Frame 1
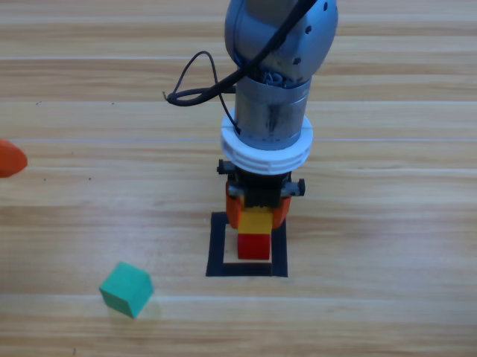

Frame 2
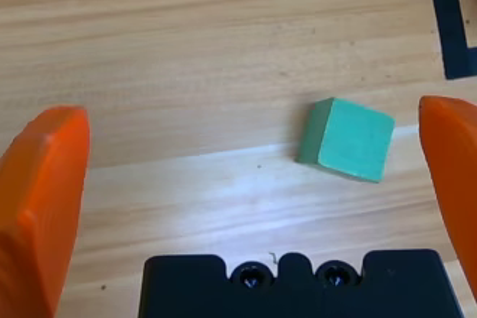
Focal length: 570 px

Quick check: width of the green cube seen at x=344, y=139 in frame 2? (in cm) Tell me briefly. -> Around 5 centimeters, I'd say.
